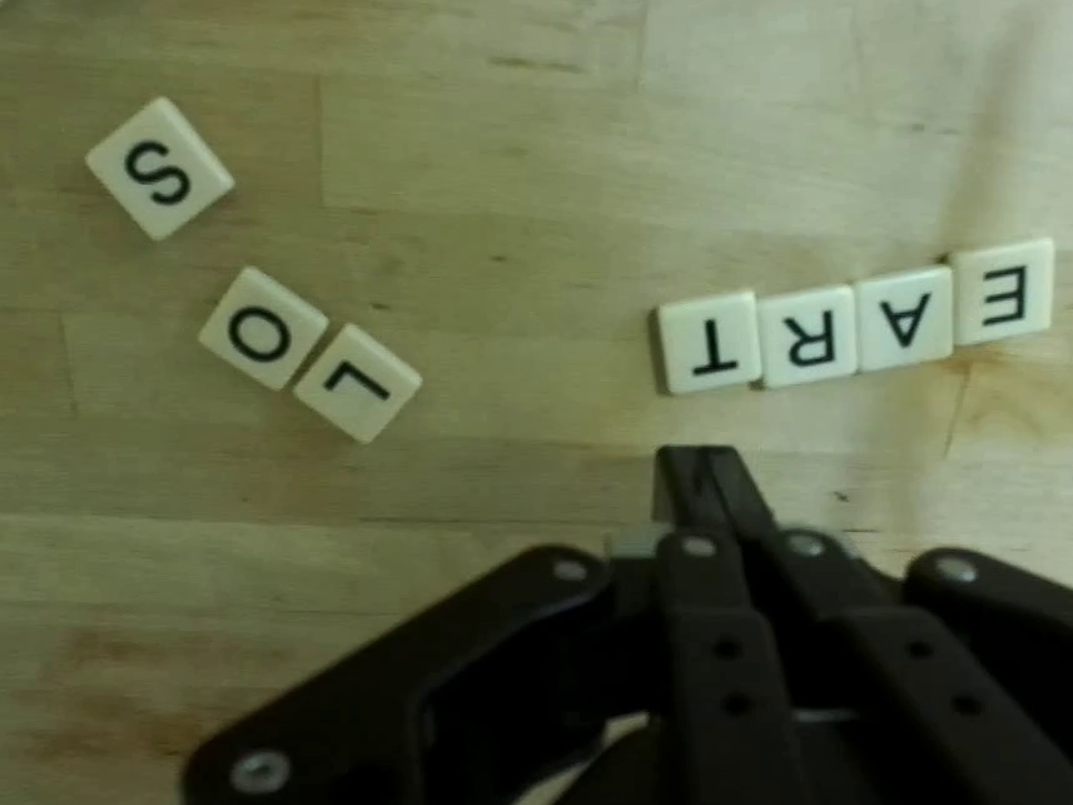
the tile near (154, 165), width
1.9 cm
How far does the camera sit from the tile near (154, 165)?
16.2 cm
